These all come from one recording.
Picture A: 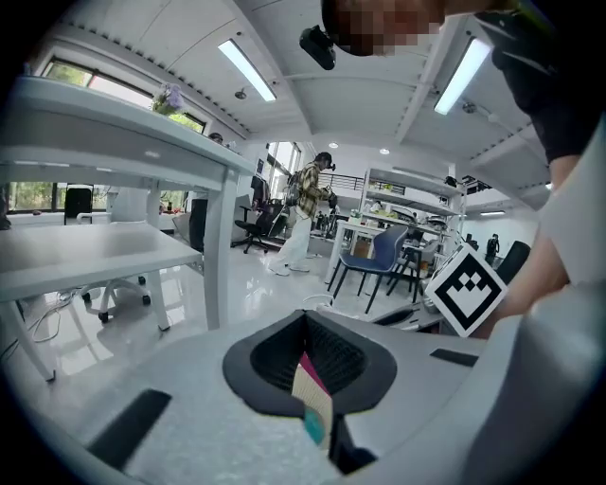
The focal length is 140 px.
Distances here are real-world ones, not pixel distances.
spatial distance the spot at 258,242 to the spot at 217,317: 2.42 m.
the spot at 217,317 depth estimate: 0.29 m.
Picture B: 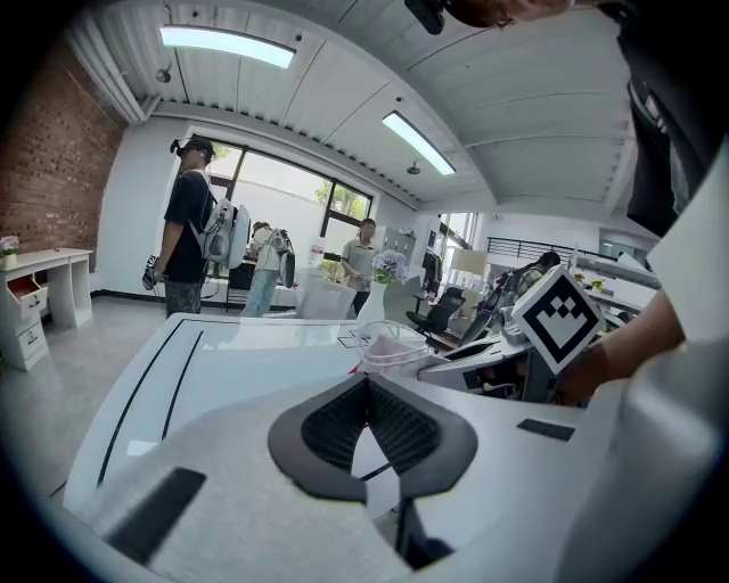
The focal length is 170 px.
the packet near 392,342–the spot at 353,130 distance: 2.86 m.
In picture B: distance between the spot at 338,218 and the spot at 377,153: 1.39 m.
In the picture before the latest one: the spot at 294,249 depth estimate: 1.72 m.
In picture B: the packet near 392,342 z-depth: 0.23 m.
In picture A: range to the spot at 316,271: 2.03 m.
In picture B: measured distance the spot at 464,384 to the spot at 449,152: 2.88 m.
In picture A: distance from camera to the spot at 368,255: 2.50 m.
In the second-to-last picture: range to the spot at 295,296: 1.25 m.
